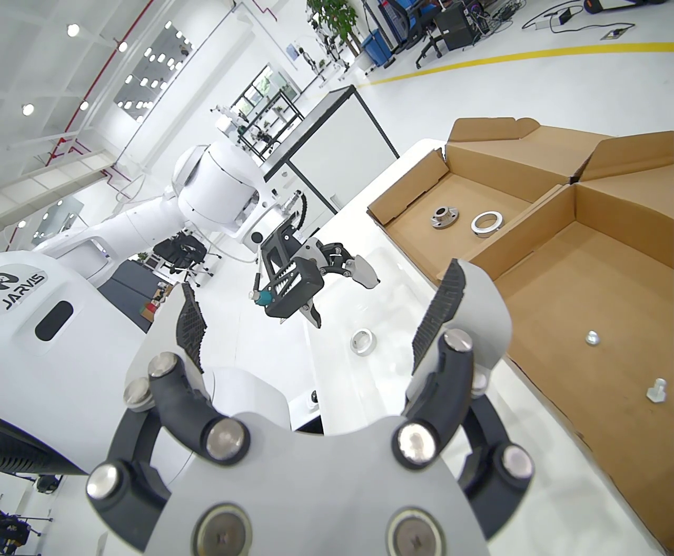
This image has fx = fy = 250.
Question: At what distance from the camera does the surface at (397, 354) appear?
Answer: Around 16.2 in

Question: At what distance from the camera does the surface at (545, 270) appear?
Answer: Around 13.0 in

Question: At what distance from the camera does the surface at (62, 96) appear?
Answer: Around 151.2 in

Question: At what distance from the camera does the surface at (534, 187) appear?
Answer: Around 15.0 in

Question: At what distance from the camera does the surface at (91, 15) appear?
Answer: Around 127.0 in

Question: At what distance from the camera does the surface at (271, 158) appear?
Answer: Around 44.8 in

